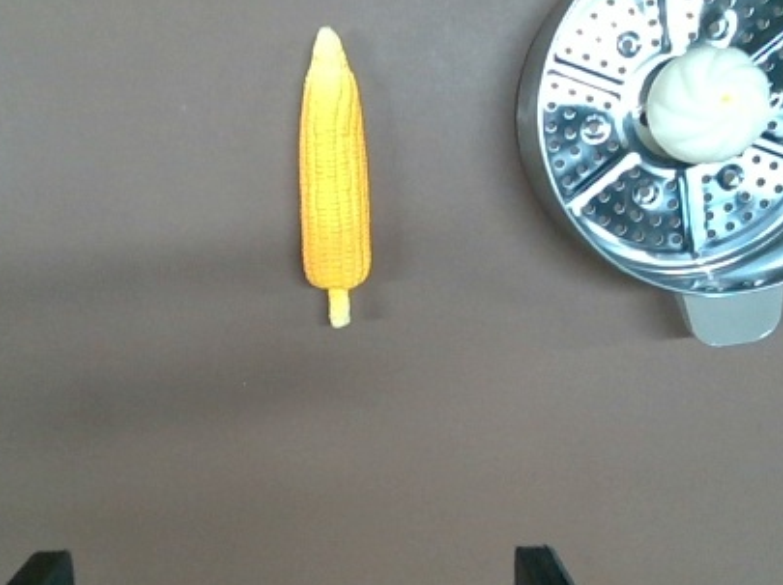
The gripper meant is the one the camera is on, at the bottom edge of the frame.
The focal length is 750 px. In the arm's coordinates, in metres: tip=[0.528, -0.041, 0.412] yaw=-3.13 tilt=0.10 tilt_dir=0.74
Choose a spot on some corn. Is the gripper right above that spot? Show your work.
Corn: at (331, 145)
Going straight down, the gripper lands at: (366, 276)
Gap right in the image ≈ -0.022 m
Gap up in the image ≈ 0.091 m
Image right, in the arm's axes = (cos(yaw), sin(yaw)) = (cos(-3.13), sin(-3.13)) = (-1.000, -0.012)
Image up, in the arm's axes = (-sin(yaw), cos(yaw)) = (0.012, -1.000)
Move = gap right * image right + gap up * image up = -0.022 * (-1.000, -0.012) + 0.091 * (0.012, -1.000) = (0.023, -0.091) m
Target = tip + move = (0.528, -0.041) + (0.023, -0.091) = (0.551, -0.132) m
Distance to move = sqrt(0.023^2 + (-0.091)^2) = 0.094 m
Lined up (within 0.02 m)? 0.094 >= 0.02, so no
